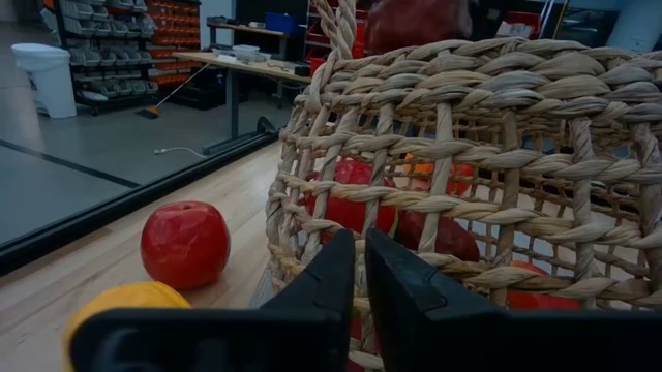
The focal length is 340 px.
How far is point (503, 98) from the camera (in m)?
0.104
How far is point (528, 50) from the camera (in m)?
0.113
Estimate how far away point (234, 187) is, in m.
0.541
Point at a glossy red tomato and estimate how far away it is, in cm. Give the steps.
Position in the image: (184, 242)
Endpoints: (141, 245), (230, 245)
Size in the image = 230 - 141 = 89 px
Real size ≈ 7.8 cm
Distance from the camera = focal length × real size / size in the image = 340 × 7.8 / 89 = 29.8 cm
